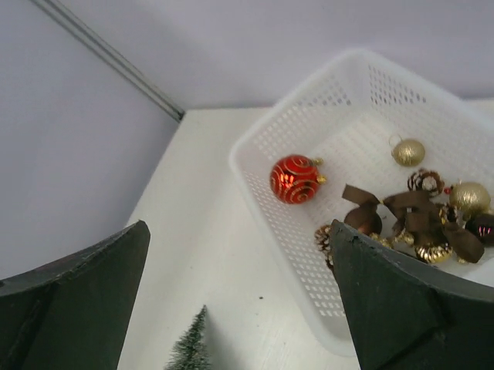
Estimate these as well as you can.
- A hand reaching in from which edge of the photo is more likely to knock the pine cone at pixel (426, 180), left or right?
- right
- Sweeping across the image from its right edge, which of the red bauble at pixel (296, 180) or the pine cone would the gripper draw level with first?
- the pine cone
- After mirroring the image top-to-bottom, on which side of the gripper, left or right, would the gold ball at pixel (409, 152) sit?
- right
- From the camera's angle, does the red bauble at pixel (296, 180) head right if it's pushed at the gold ball?
- yes
